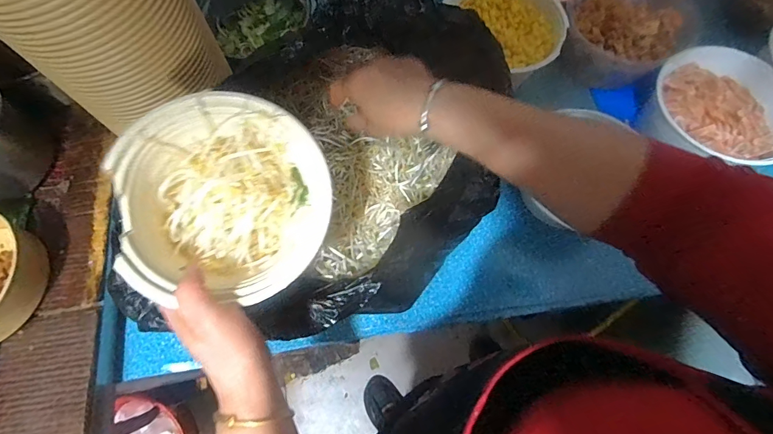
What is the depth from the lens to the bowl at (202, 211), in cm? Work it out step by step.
Opposite edges: (99, 168), (328, 168)
Physical size parallel to the image plane ~ 19.5 cm
Size in pixels = 328 - 99 = 229 px
Focal length ~ 400 px
Distance from the camera = focal length * physical size / size in pixels = 400 * 19.5 / 229 = 34.1 cm
